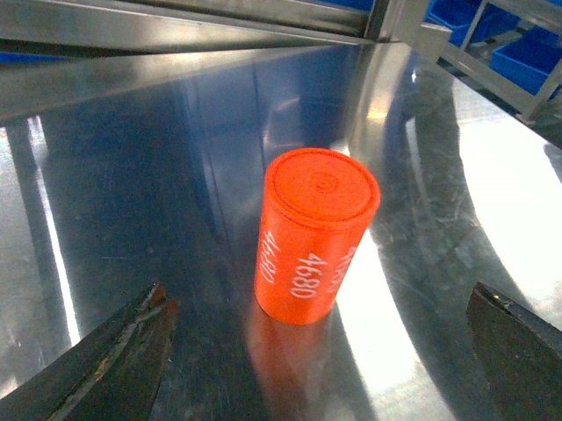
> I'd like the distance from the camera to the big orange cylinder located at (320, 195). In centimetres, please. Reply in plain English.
About 14.5 centimeters from the camera.
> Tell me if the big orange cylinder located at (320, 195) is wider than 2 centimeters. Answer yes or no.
yes
